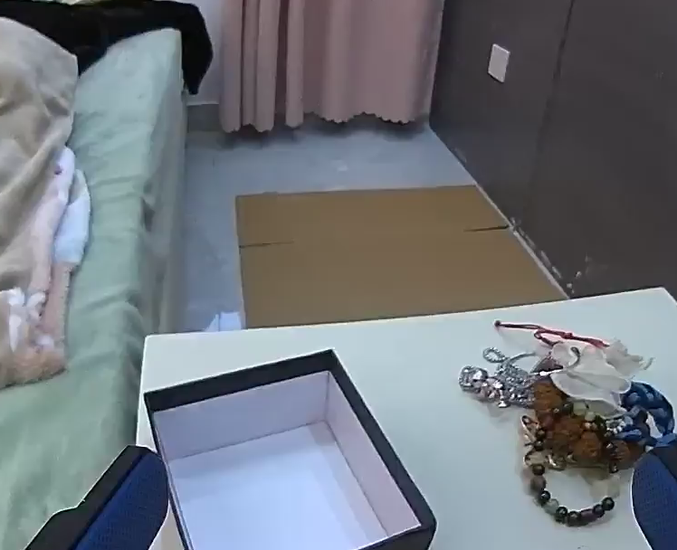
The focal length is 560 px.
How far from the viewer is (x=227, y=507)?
0.273 metres

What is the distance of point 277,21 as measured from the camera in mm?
1488

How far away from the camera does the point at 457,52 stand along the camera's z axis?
1601 mm

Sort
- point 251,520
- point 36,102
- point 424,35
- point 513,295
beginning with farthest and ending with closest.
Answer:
point 424,35, point 513,295, point 36,102, point 251,520

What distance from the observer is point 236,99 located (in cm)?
159.8

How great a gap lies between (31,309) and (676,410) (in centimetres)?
47.7

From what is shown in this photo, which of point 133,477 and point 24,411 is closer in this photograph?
point 133,477

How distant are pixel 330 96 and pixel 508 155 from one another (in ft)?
2.026

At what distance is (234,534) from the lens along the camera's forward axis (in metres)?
0.260

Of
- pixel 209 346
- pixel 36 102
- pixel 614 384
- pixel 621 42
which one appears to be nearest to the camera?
pixel 614 384

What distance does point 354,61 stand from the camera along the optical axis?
164.6 cm

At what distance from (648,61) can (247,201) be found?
99.6cm

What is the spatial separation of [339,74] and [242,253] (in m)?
0.735

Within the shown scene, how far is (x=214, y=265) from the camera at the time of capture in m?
1.195

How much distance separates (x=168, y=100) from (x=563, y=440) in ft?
2.773

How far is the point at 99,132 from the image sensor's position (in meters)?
0.689

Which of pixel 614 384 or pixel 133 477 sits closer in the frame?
pixel 133 477

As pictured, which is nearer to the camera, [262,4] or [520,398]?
[520,398]

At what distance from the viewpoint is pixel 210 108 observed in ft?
5.545

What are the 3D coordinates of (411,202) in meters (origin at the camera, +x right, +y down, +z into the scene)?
(0.191, -0.193, 1.456)

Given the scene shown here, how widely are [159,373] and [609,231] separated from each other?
0.932m

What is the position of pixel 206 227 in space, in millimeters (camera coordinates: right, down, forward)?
(-318, -114, 1316)

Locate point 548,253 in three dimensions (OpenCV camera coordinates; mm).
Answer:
(486, -51, 1228)
